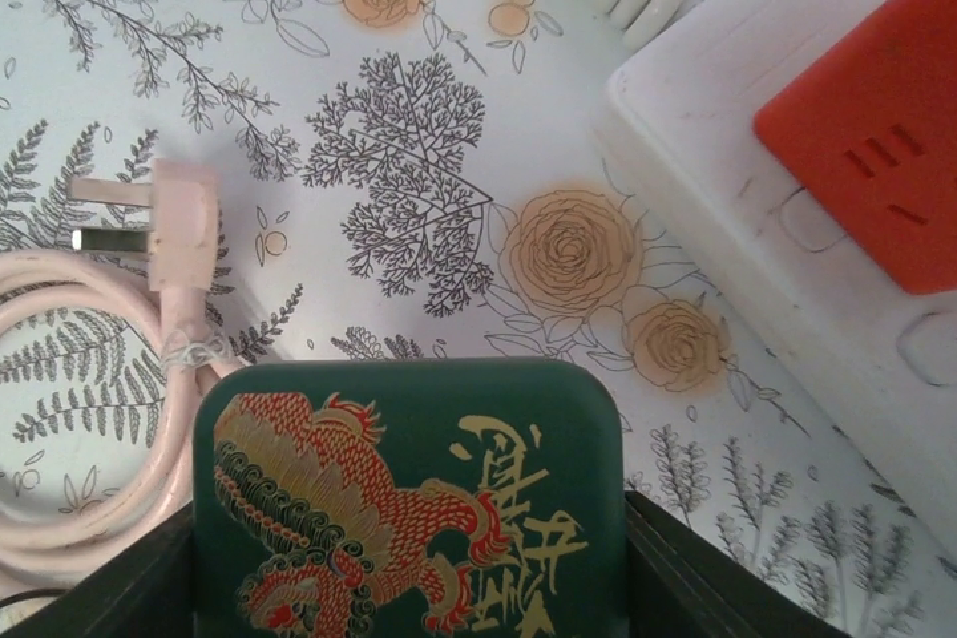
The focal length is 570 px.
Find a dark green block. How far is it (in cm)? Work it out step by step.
Pixel: (406, 492)
Opposite edges: (194, 498), (621, 498)
Apparent span = 621 - 194 = 427 px
True span ≈ 5.6 cm
Depth = focal length · true span / apparent span = 570 · 5.6 / 427 = 7.5 cm
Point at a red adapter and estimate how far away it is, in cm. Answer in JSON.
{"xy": [891, 133], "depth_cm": 11.1}
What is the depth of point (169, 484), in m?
0.162
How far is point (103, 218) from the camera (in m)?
0.182
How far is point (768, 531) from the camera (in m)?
0.162
